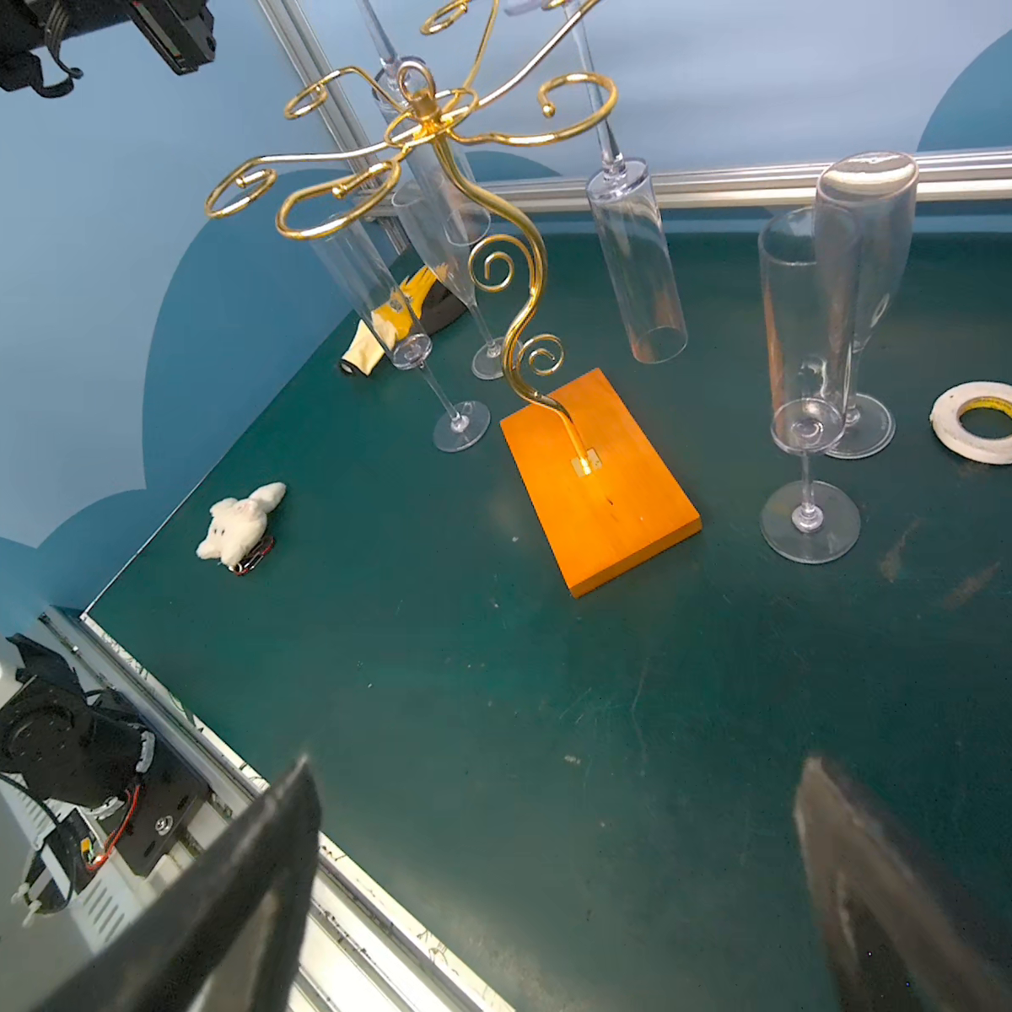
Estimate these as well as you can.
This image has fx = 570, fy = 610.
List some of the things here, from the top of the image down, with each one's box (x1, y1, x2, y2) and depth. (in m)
clear champagne flute: [572, 24, 688, 364]; 0.373 m
clear champagne flute: [312, 223, 491, 453]; 0.487 m
white plush toy: [196, 482, 286, 570]; 0.623 m

